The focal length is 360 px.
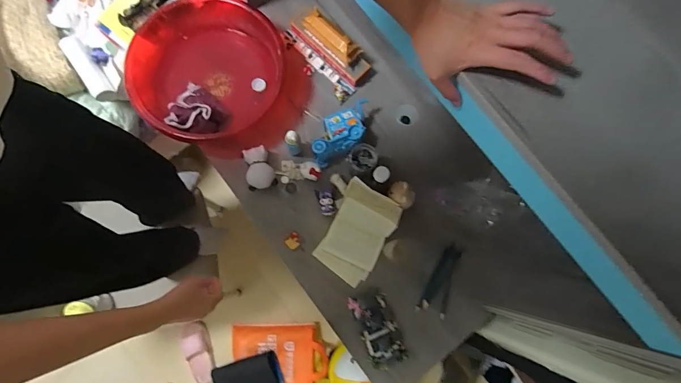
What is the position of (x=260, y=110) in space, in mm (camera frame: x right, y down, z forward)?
(-199, -200, 894)

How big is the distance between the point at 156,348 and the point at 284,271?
0.58 metres

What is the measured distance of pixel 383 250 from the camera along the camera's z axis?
83.8cm

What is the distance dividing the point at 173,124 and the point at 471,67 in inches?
26.62

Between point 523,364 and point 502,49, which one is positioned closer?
point 502,49

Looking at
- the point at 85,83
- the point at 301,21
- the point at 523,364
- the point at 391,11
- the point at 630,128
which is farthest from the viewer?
the point at 85,83

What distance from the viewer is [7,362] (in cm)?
33.5

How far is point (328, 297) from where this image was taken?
0.83 m

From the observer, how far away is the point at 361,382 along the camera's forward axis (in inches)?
44.47

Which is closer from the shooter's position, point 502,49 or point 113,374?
point 502,49

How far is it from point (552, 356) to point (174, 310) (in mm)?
603

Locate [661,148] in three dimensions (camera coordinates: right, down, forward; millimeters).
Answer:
(389, -52, 437)

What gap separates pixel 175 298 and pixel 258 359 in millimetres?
1059

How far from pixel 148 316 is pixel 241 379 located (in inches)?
44.63

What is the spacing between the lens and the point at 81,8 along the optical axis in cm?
104.2

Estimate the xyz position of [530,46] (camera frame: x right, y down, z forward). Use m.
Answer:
(0.188, -0.144, 0.357)

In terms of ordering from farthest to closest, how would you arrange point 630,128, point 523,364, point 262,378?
point 262,378 > point 523,364 > point 630,128

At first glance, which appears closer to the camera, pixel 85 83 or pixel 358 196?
pixel 358 196

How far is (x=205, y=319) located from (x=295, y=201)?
0.89 m

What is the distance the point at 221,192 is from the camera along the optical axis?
151.1 centimetres

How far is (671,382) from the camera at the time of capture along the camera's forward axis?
426 mm

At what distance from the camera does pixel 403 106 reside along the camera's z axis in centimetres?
91.7

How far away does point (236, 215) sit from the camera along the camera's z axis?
161.0 centimetres
